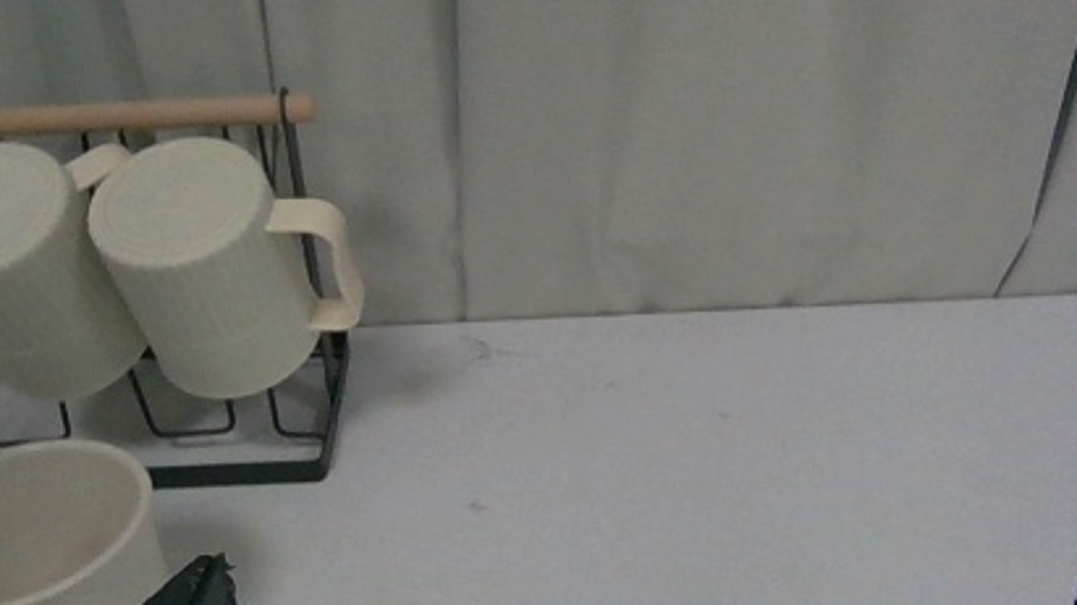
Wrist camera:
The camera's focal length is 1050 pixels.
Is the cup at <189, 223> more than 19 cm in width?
No.

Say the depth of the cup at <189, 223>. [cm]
43

